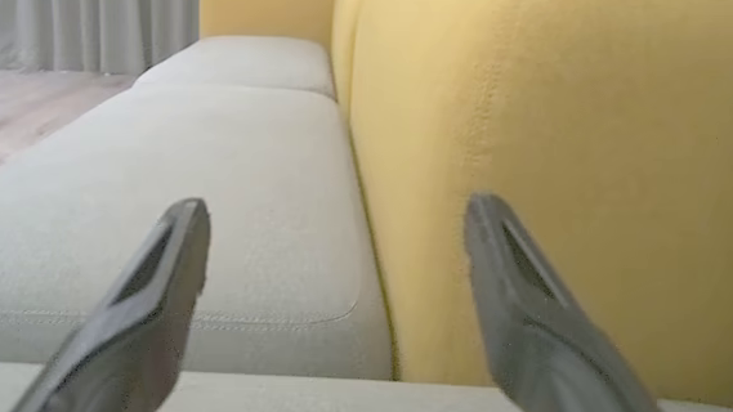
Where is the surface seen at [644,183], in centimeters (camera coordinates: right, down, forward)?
(21.8, -1.8, 51.2)

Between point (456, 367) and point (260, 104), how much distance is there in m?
0.877

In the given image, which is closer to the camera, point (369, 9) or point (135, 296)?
point (135, 296)

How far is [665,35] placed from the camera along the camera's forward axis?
48.7 centimetres

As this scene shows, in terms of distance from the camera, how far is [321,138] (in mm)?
1166

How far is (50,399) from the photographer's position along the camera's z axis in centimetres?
6.8

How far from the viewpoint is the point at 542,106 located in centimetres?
49.4

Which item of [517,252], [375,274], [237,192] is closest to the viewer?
[517,252]

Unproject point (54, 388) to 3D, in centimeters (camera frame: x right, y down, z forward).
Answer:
(-3.5, 2.0, 6.9)

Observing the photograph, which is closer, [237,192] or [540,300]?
[540,300]

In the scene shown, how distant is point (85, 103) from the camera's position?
285.7 centimetres

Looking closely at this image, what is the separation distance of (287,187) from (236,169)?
85 mm

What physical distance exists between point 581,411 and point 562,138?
451 millimetres

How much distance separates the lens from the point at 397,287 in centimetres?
68.9

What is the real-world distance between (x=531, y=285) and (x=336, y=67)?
195.8 cm

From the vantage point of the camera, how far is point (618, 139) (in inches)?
19.68

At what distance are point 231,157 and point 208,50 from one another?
4.358 ft

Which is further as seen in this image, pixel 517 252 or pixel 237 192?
pixel 237 192

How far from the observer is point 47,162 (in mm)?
881

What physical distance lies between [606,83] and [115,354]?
47.7cm

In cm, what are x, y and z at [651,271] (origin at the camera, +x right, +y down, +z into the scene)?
(23.3, 5.3, 53.9)

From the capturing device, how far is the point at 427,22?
680 millimetres

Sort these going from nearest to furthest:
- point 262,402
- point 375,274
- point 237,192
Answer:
1. point 262,402
2. point 375,274
3. point 237,192
